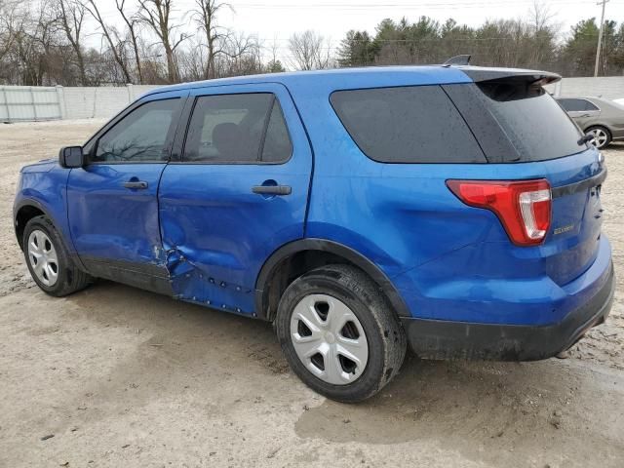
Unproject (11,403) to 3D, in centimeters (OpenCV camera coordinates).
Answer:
(-173, 97, 309)

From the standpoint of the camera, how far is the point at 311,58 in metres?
52.3

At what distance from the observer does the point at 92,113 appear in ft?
126

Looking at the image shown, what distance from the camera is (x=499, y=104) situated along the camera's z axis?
254 centimetres

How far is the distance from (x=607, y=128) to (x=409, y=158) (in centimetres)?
1335

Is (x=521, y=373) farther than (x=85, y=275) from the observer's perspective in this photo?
No

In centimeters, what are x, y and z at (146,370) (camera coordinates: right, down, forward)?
(-105, 87, 341)

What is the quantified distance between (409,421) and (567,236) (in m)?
1.23

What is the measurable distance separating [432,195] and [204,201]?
148 centimetres

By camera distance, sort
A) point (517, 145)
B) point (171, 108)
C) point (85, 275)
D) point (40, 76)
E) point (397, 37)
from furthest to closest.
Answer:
point (397, 37)
point (40, 76)
point (85, 275)
point (171, 108)
point (517, 145)

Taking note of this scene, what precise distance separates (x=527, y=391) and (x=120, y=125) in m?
3.32

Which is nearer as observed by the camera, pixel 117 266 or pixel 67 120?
pixel 117 266

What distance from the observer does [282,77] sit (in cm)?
317

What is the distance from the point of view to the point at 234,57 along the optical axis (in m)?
48.2

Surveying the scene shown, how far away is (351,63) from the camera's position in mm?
57906

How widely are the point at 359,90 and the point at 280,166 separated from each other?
59 cm

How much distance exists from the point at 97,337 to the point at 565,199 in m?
3.22

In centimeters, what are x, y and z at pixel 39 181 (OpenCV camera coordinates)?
(-229, -44, 452)

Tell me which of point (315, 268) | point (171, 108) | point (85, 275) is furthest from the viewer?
point (85, 275)

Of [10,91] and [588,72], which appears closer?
[10,91]

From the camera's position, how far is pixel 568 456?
2531 millimetres

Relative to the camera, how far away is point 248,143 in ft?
10.6

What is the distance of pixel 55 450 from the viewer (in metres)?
2.67
